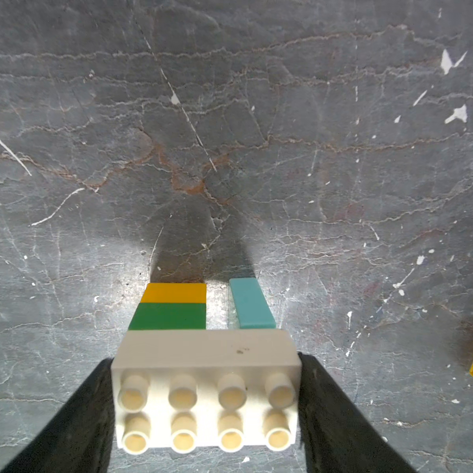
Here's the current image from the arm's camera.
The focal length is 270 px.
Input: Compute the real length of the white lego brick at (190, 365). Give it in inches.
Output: 2.3 inches
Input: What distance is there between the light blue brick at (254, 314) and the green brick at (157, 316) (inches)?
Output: 1.7 inches
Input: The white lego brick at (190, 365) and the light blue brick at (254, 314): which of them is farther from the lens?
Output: the light blue brick
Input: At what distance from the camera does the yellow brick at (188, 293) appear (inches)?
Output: 5.3 inches
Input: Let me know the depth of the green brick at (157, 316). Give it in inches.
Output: 4.5 inches
